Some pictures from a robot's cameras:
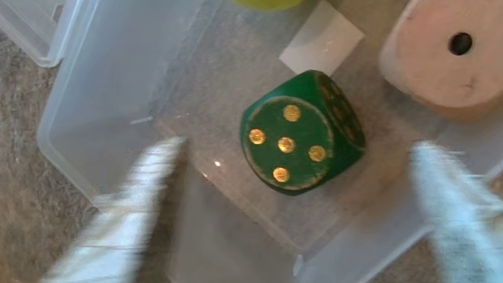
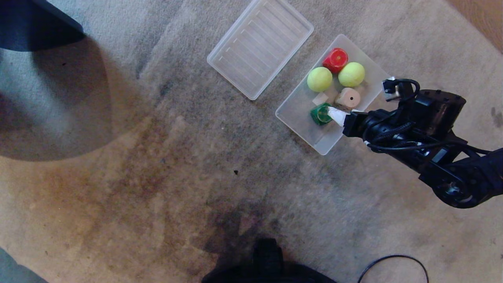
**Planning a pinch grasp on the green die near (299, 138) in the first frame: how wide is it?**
Best guess: 6.6 centimeters.

